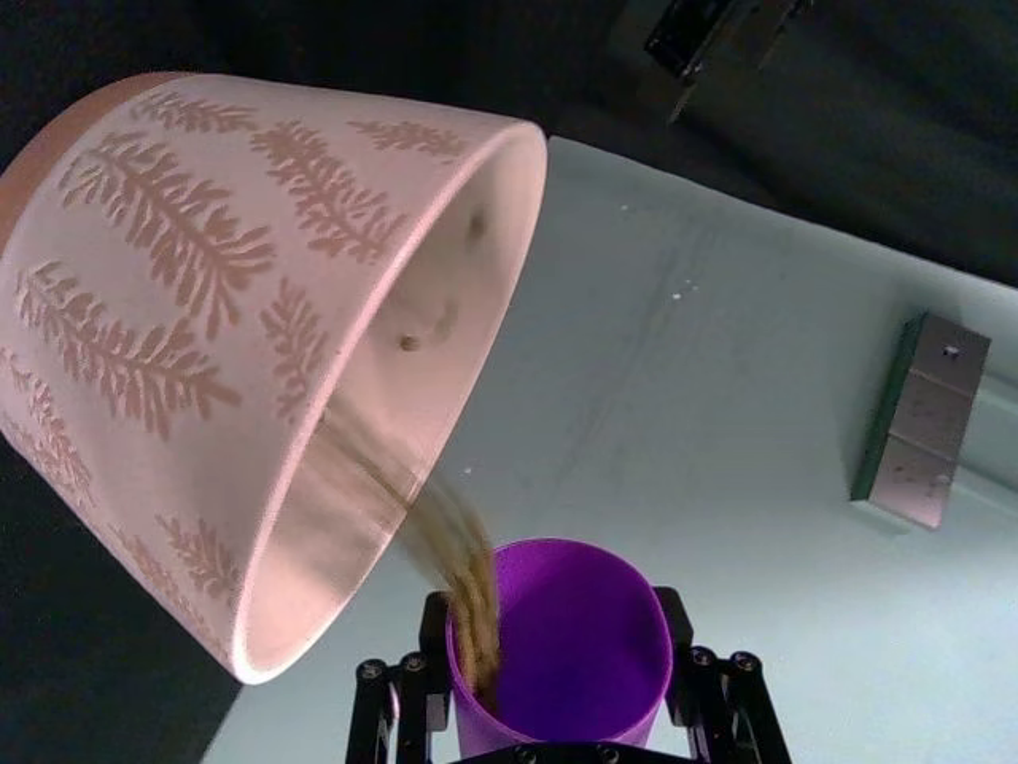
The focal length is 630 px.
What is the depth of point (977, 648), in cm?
70.6
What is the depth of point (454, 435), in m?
0.76
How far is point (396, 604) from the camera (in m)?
0.70
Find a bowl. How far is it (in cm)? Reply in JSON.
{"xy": [190, 319], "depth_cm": 9.0}
